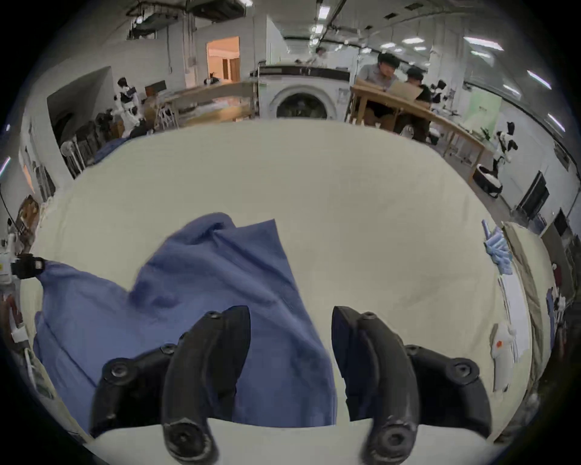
Who's closer to the camera, pixel (242, 110) or pixel (393, 190)?
=> Looks like pixel (393, 190).
Who's closer to the camera, pixel (211, 185) or pixel (304, 245)?
=> Looks like pixel (304, 245).
Who's closer to the camera, pixel (308, 185) or pixel (408, 303)?
=> Looks like pixel (408, 303).
What's the depth of pixel (305, 140) in this frame? Use centimetres.
=> I'd say 44.0 cm.
Can you measure pixel (393, 190) to pixel (304, 245)? Use centimetres.
=> I get 23.4 cm.
How far apart are pixel (211, 185) and pixel (305, 140) in real space, point to point? Use centimetres.
=> Somewhere around 29.7 cm.
What is the true 3D distance from pixel (408, 303) to pixel (308, 185)? Use centimetres.
=> It's about 24.0 cm.
